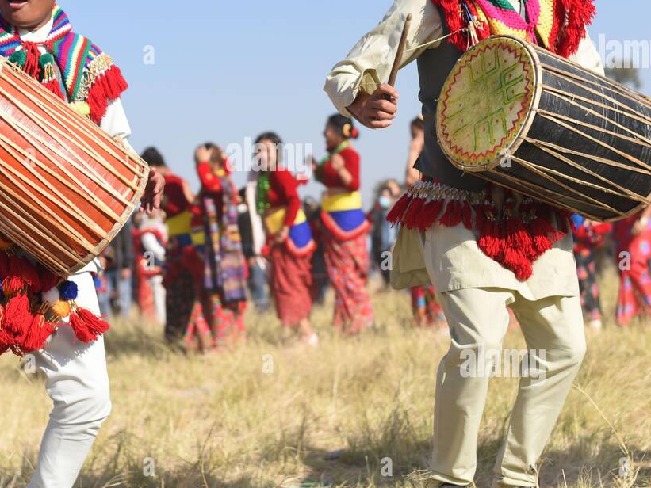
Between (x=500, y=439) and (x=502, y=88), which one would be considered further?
(x=500, y=439)

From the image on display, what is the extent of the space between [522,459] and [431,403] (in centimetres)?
159

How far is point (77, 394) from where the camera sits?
136 inches

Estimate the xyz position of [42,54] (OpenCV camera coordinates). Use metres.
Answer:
(-0.97, -0.65, 3.51)

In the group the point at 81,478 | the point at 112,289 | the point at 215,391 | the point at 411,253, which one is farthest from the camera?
the point at 112,289

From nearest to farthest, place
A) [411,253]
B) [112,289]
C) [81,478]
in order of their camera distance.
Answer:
[411,253], [81,478], [112,289]

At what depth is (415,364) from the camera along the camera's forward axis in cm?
635

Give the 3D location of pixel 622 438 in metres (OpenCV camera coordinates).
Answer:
(1.29, 0.84, 4.64)

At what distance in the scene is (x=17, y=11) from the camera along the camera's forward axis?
3469mm

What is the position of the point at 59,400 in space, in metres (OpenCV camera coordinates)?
(-0.89, 0.53, 3.48)

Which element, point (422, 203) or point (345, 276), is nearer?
point (422, 203)

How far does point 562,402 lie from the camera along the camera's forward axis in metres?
3.86

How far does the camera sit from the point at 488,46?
3.45 m

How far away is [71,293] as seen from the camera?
346 cm

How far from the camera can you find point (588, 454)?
4.59m

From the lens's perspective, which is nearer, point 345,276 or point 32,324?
point 32,324

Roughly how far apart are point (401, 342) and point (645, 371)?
5.94 ft

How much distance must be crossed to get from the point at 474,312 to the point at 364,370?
2.73 metres

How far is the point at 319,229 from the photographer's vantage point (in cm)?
1409

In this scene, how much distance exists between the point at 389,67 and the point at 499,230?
69 centimetres

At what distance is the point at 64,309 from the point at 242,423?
223 centimetres

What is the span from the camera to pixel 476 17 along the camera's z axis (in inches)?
146

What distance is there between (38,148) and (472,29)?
1.55 m
